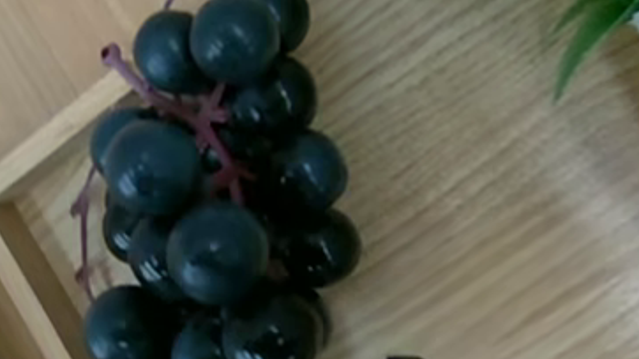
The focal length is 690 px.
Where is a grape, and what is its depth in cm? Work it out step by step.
Pixel: (214, 260)
Opposite edges: (180, 290), (254, 216)
Apparent size = sqrt((254 - 180)^2 + (290 - 216)^2) = 105 px
Actual size ≈ 2.1 cm
Depth = focal length * actual size / apparent size = 690 * 2.1 / 105 = 13.8 cm
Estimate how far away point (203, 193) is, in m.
0.155
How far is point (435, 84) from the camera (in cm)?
18.9
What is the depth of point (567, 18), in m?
0.175
